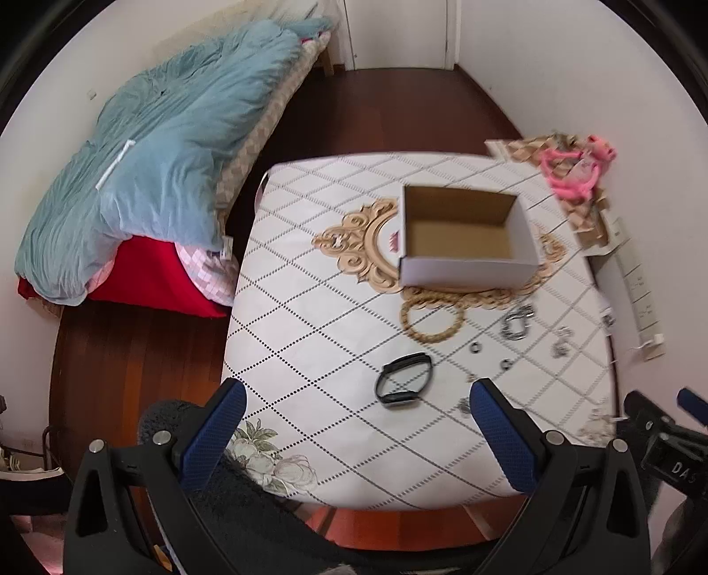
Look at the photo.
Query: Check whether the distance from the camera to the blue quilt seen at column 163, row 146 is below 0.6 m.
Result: yes
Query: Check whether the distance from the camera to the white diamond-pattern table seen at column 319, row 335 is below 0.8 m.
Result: yes
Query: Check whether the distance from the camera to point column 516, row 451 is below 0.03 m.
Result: no
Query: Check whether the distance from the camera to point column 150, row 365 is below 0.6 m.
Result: no
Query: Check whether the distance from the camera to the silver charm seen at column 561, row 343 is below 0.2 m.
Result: no
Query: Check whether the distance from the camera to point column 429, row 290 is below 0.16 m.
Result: no
